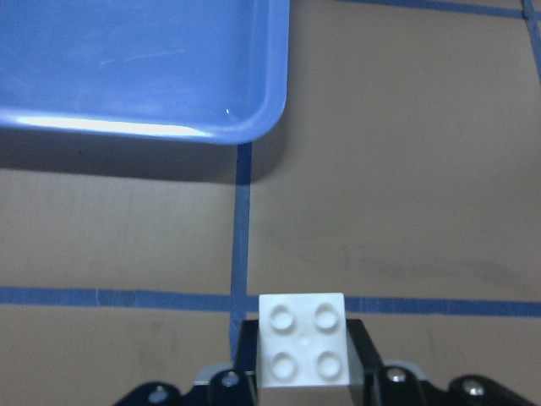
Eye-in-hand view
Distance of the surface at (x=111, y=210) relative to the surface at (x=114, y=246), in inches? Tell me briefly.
I'd say 1.0 in.

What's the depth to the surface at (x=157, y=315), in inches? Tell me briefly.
Estimated at 9.4 in.

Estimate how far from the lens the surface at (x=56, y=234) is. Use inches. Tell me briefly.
I'd estimate 9.8 in.

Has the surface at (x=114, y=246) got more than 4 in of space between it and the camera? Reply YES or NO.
YES.

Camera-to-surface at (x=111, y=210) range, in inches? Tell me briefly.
10.0 in from the camera.

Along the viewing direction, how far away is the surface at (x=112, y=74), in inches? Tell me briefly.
11.4 in or so.

